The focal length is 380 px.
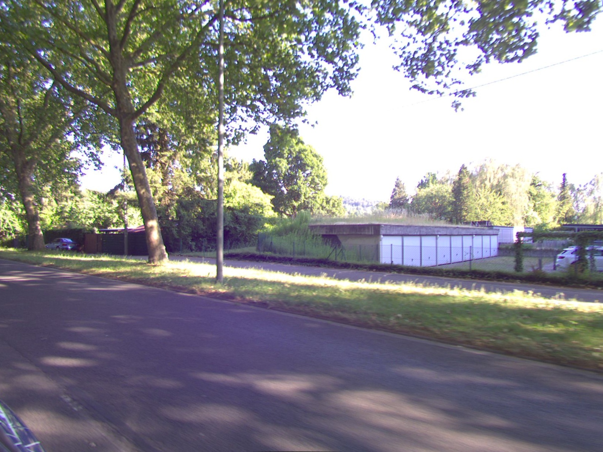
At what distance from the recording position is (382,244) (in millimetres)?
21246

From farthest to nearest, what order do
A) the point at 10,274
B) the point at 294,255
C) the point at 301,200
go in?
the point at 301,200
the point at 294,255
the point at 10,274

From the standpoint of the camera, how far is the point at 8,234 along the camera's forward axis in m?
47.7

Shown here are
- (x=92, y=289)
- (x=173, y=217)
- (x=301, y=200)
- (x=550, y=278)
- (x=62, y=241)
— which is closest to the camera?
(x=92, y=289)

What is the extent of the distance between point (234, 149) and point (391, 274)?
60.7 feet

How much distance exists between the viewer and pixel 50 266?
51.0 feet

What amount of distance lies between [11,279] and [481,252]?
114 ft

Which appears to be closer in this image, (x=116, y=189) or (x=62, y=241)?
(x=116, y=189)

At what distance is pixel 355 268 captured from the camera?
1614cm

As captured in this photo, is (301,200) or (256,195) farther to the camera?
(301,200)

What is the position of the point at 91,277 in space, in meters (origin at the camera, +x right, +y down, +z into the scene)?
(-6.89, 1.63, 12.32)

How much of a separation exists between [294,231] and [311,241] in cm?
363

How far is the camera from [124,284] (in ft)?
33.7

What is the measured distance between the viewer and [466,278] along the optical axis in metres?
13.0

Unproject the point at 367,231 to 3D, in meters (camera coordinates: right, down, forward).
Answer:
(3.77, 0.29, 21.44)

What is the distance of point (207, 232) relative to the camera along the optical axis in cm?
2705

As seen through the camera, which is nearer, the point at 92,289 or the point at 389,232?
the point at 92,289

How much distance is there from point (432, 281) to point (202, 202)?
1694 cm

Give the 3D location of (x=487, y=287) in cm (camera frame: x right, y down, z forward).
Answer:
(549, 176, 1110)

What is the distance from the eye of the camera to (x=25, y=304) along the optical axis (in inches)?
308

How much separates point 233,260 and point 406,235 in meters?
10.6

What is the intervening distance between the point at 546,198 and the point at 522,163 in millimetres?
12378

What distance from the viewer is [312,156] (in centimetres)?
4626
